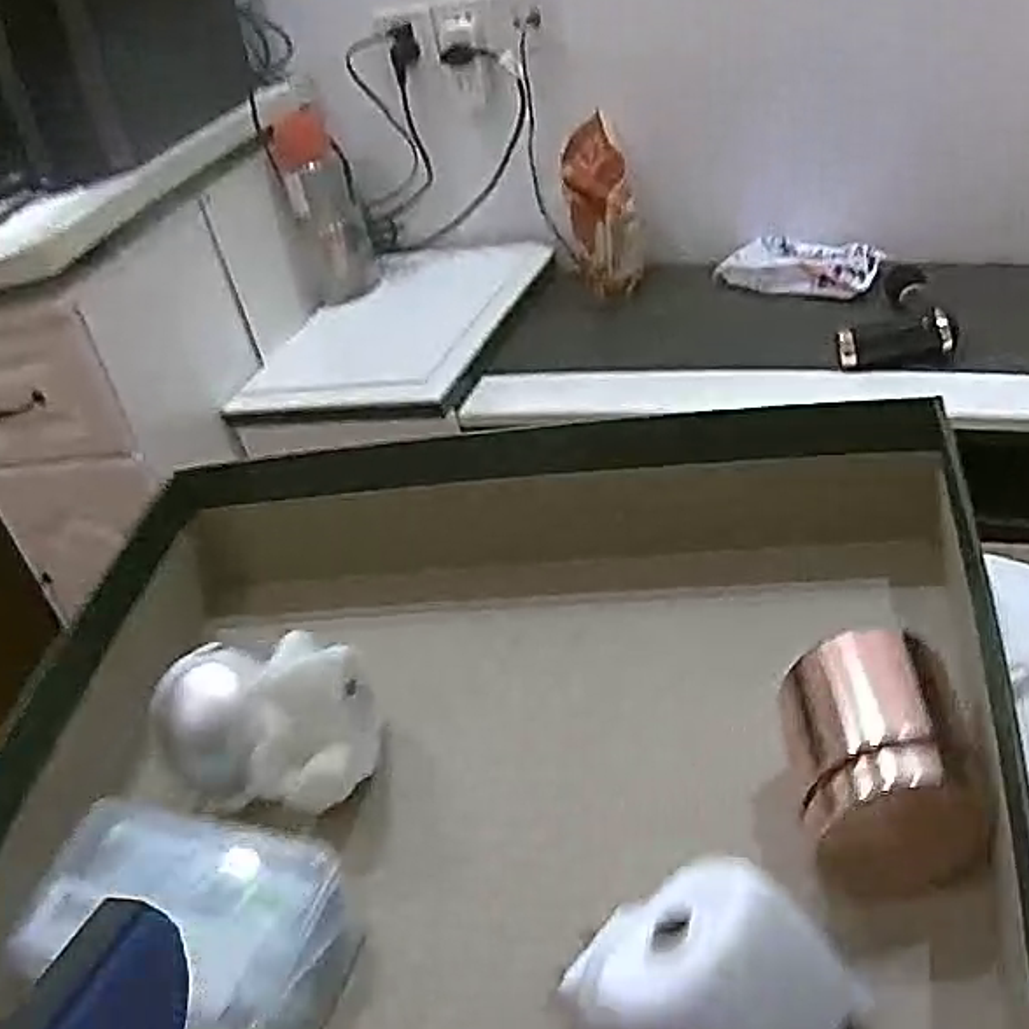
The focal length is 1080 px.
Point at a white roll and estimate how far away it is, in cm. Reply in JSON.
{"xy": [713, 987], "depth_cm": 19.6}
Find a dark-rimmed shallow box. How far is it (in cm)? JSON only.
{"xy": [504, 695], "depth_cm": 34.3}
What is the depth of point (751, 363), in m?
1.12
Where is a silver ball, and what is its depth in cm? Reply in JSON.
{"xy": [209, 711], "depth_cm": 29.7}
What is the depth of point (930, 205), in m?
1.22
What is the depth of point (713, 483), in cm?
36.1
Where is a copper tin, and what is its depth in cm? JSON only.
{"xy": [879, 760], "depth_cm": 24.6}
